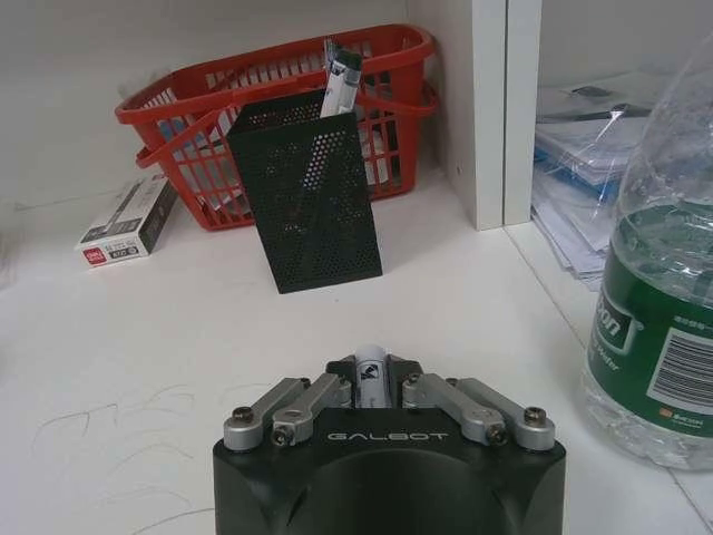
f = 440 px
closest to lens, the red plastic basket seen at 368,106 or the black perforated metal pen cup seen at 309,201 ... the black perforated metal pen cup
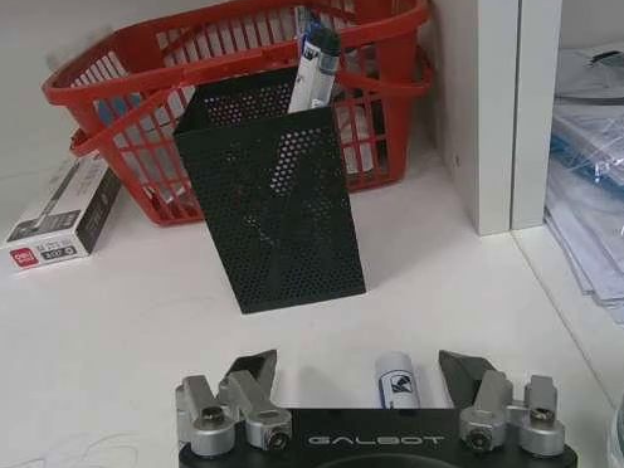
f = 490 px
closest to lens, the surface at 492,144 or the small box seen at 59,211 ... the surface at 492,144
